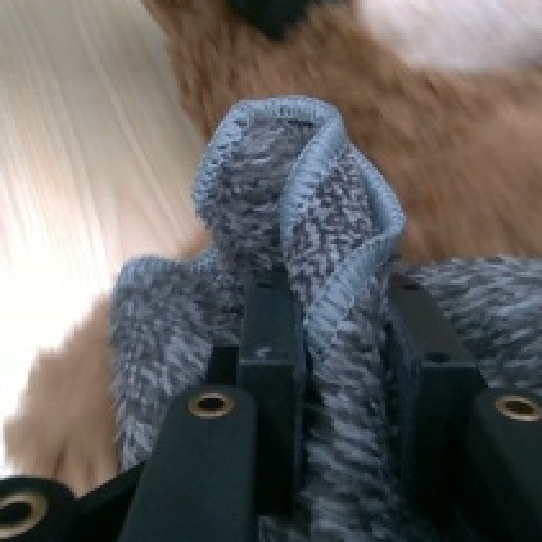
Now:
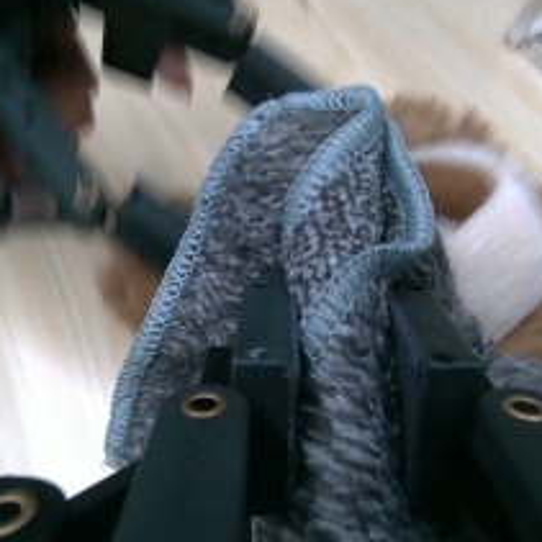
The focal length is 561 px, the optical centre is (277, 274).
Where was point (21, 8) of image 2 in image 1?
out of view
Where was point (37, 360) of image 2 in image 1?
[35, 208]
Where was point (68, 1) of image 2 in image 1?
out of view
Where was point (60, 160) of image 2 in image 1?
moved
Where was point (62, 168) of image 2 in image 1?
moved
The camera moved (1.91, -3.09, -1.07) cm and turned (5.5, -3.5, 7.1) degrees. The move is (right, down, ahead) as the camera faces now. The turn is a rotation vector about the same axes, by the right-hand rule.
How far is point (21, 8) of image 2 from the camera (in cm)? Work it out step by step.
Match in image 1: out of view, so can't triangulate
Depth ≈ 14.7 cm
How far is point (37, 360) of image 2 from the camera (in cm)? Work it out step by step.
Match in image 1: (35, 208)
Lens distortion: small
Corrected for the turn = (35, 208) rotated by (-5.5, 3.5, -7.1) degrees = (73, 290)
Parallax in y = 290 - 360 = -70 px
Pixels from centre = 290 - 274 = 16 px
Depth = (focal length * move down - pixels from centre * move ahead) / parallax = (561 * (-3.09) - 16 * (-1.07)) / (-70) = (-1733.49 - (-17.12)) / (-70) = -1716.37 / (-70) = 24.5 cm
